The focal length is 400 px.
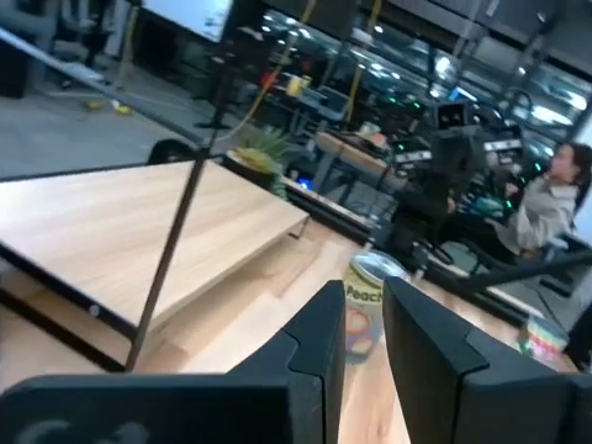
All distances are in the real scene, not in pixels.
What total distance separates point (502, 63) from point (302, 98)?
1.905 m

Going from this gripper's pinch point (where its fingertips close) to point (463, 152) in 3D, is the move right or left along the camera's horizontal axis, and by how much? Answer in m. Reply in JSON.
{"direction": "right", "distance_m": 0.214}

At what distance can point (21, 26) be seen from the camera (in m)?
2.828

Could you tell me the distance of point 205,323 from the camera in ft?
1.253

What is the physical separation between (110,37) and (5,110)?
133.9cm

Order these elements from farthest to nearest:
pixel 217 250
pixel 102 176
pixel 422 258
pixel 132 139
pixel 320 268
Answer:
pixel 132 139 > pixel 422 258 > pixel 320 268 > pixel 102 176 > pixel 217 250

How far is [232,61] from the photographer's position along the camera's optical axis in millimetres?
3639

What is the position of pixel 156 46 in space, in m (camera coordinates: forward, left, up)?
(4.151, 1.406, 1.778)

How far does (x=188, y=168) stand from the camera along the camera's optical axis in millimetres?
595

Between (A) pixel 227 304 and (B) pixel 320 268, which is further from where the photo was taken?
(B) pixel 320 268

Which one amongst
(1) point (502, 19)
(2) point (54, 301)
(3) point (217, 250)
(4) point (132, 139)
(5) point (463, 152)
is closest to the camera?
(2) point (54, 301)

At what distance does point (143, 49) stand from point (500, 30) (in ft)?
11.451

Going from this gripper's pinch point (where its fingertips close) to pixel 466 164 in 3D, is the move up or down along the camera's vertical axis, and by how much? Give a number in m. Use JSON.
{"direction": "up", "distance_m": 0.103}

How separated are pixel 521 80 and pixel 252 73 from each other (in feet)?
7.489

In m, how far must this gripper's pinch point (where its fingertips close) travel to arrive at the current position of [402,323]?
0.025

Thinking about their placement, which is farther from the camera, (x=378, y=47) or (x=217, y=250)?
(x=378, y=47)

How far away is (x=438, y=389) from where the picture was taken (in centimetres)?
6.6

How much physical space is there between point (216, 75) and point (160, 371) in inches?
162.81

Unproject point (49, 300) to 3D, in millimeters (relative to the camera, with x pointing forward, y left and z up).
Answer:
(314, 185, -59)

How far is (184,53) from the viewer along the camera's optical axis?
4.123 m

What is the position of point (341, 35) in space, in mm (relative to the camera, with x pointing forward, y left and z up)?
(3750, -430, 1762)

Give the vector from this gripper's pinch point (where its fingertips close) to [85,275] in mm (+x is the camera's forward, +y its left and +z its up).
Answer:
(196, 172, -19)

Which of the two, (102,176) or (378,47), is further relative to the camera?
(378,47)

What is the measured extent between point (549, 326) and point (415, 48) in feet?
11.753

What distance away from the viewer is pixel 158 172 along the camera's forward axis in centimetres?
53.7

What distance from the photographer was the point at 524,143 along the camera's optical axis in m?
0.533

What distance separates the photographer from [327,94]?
3.651 metres
